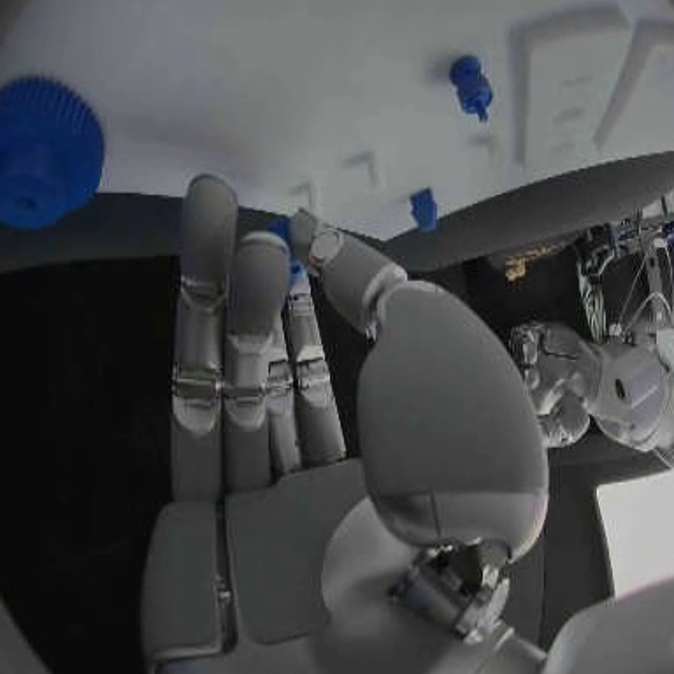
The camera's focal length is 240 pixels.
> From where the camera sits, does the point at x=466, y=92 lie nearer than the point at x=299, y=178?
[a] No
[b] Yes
[b] Yes
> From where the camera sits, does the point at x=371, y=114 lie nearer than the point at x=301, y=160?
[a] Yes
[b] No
[a] Yes
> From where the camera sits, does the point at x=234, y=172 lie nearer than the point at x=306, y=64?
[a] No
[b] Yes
[a] No
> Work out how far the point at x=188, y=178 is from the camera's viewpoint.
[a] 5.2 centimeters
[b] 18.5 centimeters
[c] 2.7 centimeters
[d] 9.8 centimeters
[d] 9.8 centimeters
